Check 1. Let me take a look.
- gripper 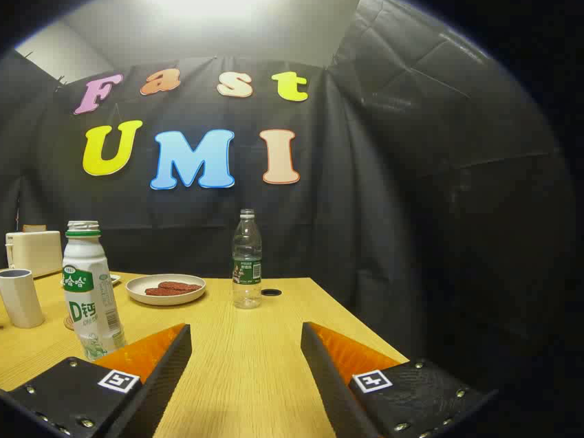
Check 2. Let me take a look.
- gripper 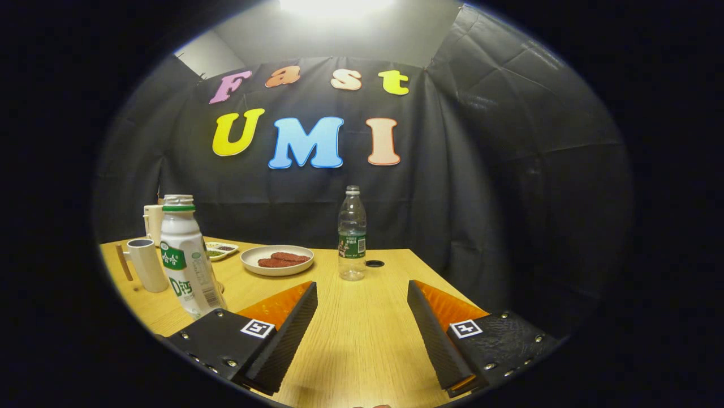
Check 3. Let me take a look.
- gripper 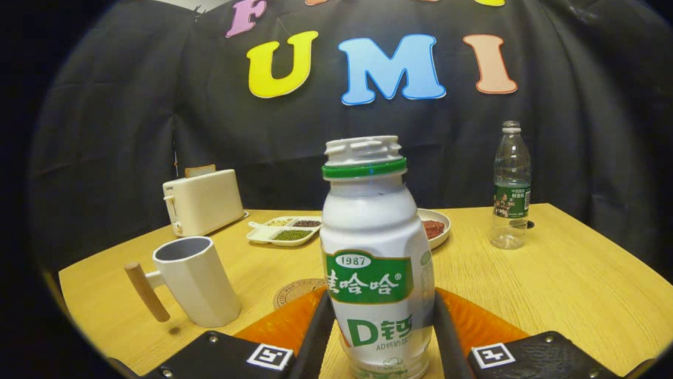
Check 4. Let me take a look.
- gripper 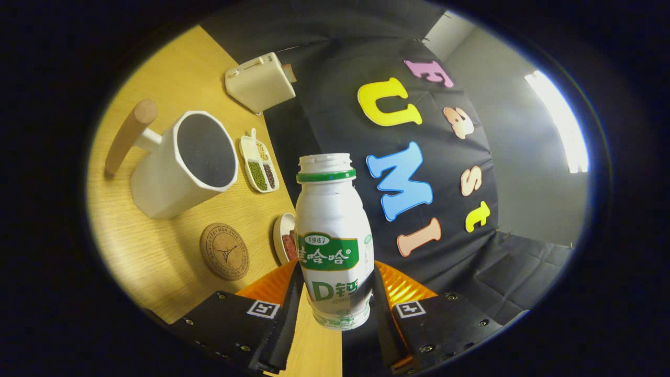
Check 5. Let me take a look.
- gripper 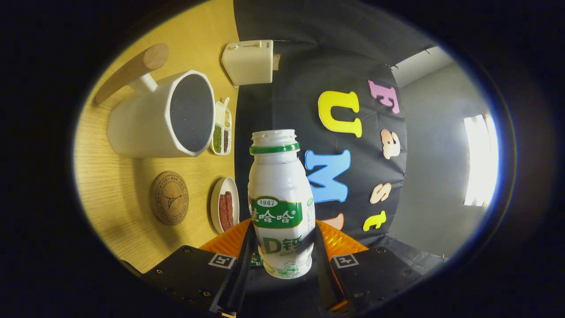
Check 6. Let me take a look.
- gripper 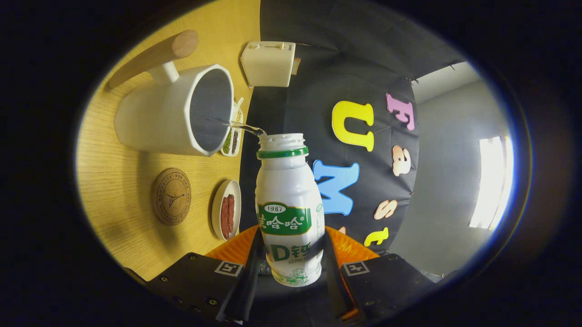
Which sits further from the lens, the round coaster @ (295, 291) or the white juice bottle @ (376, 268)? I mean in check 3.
round coaster
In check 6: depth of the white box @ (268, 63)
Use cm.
34.8
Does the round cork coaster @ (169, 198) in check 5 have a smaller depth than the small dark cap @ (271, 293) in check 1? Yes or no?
Yes.
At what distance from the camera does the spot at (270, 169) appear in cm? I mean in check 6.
10.3
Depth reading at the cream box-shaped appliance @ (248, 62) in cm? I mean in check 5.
34.0
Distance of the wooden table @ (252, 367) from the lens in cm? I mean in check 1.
20.0
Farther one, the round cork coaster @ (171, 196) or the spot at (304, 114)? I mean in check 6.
spot at (304, 114)
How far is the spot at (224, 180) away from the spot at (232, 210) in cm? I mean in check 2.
19.2
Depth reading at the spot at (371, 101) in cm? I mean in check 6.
85.9
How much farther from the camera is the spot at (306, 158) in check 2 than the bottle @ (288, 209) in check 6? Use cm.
70.5
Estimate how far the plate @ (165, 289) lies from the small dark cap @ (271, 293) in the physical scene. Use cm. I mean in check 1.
25.8
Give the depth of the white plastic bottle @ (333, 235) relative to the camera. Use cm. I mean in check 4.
9.5
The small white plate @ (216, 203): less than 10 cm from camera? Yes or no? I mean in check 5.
No.
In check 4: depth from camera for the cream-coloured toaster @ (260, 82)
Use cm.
34.0
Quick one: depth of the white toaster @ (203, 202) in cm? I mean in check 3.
60.1
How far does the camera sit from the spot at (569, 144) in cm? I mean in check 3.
50.2
